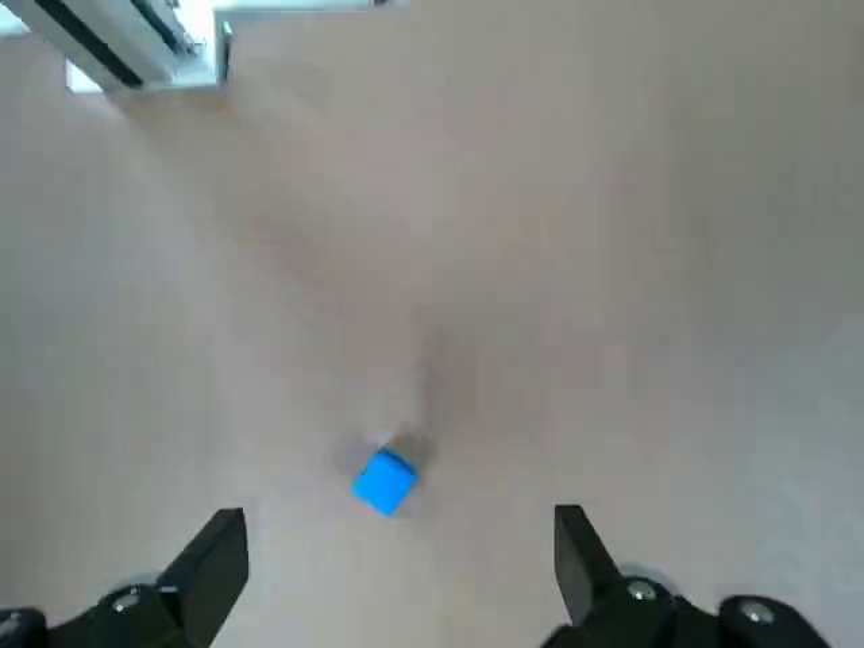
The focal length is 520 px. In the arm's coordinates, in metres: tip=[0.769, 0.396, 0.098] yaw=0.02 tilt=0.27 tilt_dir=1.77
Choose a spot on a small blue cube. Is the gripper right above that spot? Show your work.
Small blue cube: at (388, 478)
Going straight down, the gripper lands at: (424, 473)
Offset right in the image ≈ -0.014 m
Offset up in the image ≈ 0.000 m
Image right, in the arm's axes = (cos(yaw), sin(yaw)) = (cos(0.02), sin(0.02)) = (1.000, 0.020)
Image up, in the arm's axes = (-sin(yaw), cos(yaw)) = (-0.020, 1.000)
Move = offset right · image right + offset up · image up = -0.014 · (1.000, 0.020) + 0.000 · (-0.020, 1.000) = (-0.014, 0.000) m
Goal = tip + move = (0.769, 0.396) + (-0.014, 0.000) = (0.755, 0.396) m
Length of the move = √((-0.014)² + 0.000²) = 0.014 m
Lined up (within 0.02 m)? 0.014 < 0.02, so yes
